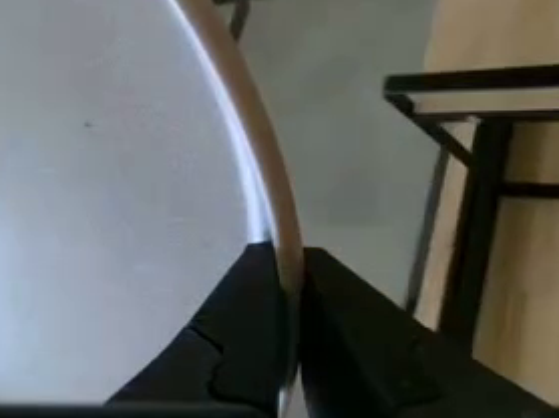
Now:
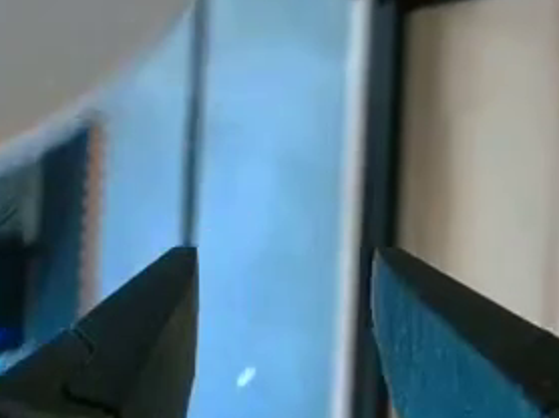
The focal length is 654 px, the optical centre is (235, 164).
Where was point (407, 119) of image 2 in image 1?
[485, 285]
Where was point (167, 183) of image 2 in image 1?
hidden
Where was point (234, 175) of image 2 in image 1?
hidden
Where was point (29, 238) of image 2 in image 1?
out of view
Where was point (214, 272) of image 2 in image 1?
hidden
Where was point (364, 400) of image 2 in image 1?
out of view
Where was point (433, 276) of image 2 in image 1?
on the gripper
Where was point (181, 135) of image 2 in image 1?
hidden
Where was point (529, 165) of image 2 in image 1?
out of view
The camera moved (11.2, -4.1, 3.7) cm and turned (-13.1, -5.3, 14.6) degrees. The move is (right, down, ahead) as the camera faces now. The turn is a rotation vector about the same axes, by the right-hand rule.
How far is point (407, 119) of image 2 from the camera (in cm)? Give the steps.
In image 1: (485, 285)
Lens distortion: small
Without the rotation = (485, 285) rotated by (13.1, 5.3, -14.6) degrees = (560, 60)
Shift in x = 560 − 407 = 153 px
Pixels from centre = 560 − 235 = 325 px
Depth = (focal length × move right − pixels from centre × move ahead) ÷ shift = (654 × 11.2 − 325 × 3.7) ÷ 153 = (7324.8 − 1202.5) ÷ 153 = 6122.3 ÷ 153 = 40.0 cm
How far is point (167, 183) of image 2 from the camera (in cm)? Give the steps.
In image 1: hidden, so can't triangulate
Estimated depth ≈ 207.8 cm
